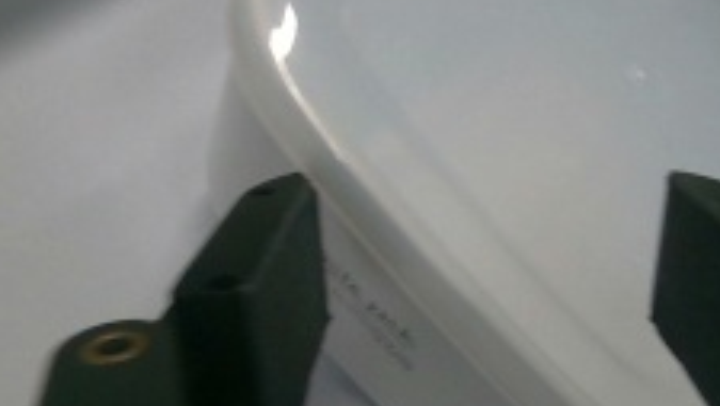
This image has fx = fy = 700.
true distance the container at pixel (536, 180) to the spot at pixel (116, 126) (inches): 3.8
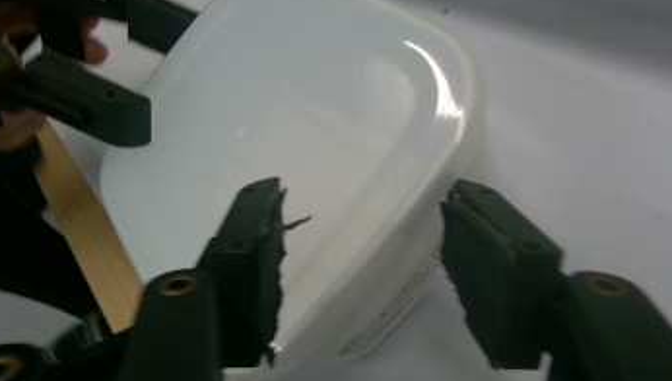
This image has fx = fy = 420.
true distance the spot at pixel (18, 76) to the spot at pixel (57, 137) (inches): 8.7
